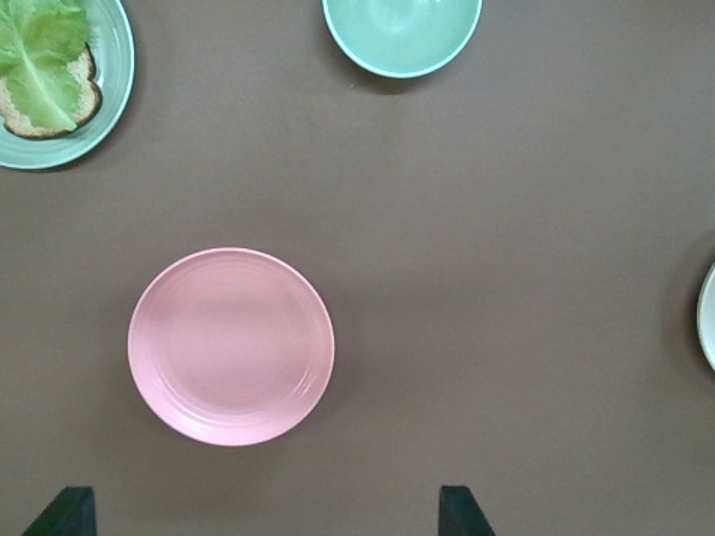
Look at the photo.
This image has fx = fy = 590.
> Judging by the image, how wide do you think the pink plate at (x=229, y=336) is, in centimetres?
19.7 cm.
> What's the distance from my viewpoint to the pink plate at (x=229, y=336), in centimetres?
58.4 cm.
